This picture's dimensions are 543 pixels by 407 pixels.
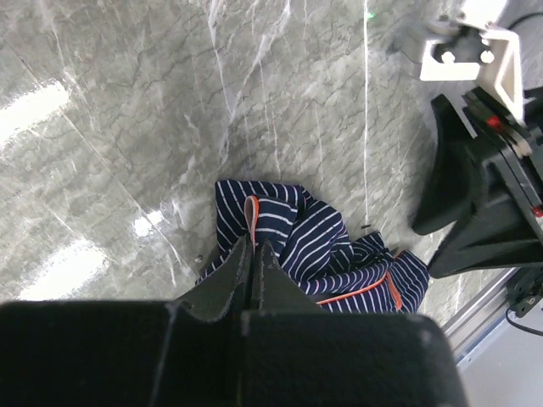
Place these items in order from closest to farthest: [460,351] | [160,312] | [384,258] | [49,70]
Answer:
[160,312]
[49,70]
[384,258]
[460,351]

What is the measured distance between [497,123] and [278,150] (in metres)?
0.131

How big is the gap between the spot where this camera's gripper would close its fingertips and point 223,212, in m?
0.069

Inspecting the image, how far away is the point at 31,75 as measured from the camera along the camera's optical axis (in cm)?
15.7

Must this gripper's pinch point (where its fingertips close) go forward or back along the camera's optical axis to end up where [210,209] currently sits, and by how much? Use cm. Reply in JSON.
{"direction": "forward", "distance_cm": 6.6}

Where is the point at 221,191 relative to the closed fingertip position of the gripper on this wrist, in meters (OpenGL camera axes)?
(-0.025, 0.027, -0.061)

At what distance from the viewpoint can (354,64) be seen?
0.227 m

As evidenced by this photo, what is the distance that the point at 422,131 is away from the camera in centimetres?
27.2

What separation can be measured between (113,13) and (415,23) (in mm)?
201

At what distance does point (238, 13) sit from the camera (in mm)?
187

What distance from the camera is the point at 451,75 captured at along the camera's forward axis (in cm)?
18.4

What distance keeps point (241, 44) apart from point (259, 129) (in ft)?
0.165

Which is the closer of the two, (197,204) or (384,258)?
(197,204)

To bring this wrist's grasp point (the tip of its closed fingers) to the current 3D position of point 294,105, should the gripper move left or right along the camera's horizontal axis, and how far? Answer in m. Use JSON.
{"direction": "right", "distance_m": 0.022}

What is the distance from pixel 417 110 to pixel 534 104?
0.076 metres

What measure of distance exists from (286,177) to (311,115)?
0.045 meters

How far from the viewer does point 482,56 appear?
17.6 centimetres

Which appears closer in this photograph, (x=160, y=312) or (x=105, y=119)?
(x=160, y=312)

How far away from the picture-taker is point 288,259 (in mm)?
215

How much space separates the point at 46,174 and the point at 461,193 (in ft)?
0.955

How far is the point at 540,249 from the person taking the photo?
0.726 ft

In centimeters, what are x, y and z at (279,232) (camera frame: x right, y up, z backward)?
(0.5, -1.5, -18.9)

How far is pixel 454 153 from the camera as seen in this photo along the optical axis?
0.254 meters

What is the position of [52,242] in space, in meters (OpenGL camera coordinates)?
(-0.121, -0.020, -0.182)

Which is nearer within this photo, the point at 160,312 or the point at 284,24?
the point at 160,312

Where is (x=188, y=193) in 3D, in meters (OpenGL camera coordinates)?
(-0.051, 0.007, -0.206)

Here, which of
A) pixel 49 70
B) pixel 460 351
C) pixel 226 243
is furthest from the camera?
pixel 460 351
